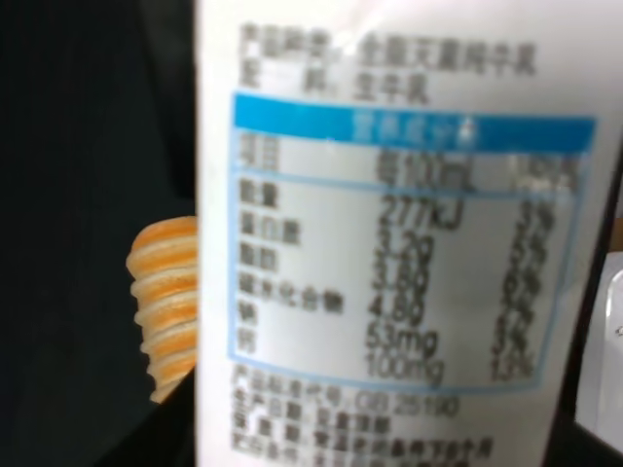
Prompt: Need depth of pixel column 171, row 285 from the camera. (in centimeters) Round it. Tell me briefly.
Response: 32 cm or so.

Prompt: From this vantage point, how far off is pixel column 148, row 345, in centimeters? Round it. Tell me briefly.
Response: Its depth is about 32 cm.

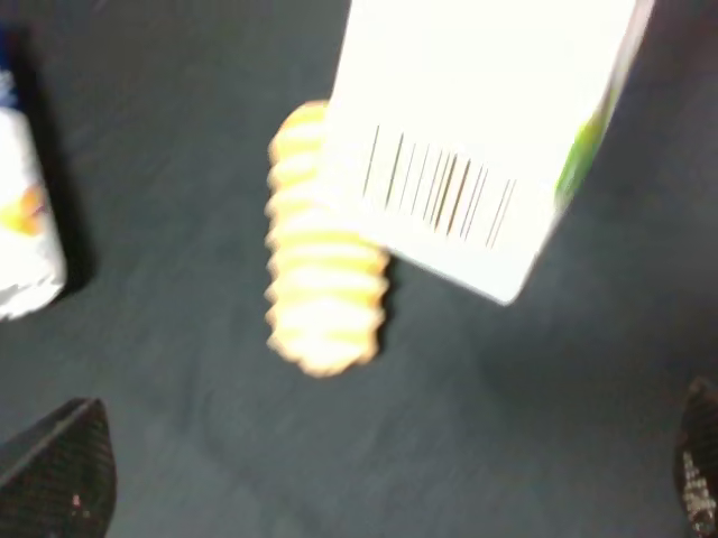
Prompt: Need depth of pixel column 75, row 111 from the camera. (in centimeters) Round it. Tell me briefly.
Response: 42 cm or so.

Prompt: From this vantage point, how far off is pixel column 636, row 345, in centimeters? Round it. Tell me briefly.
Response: Its depth is about 37 cm.

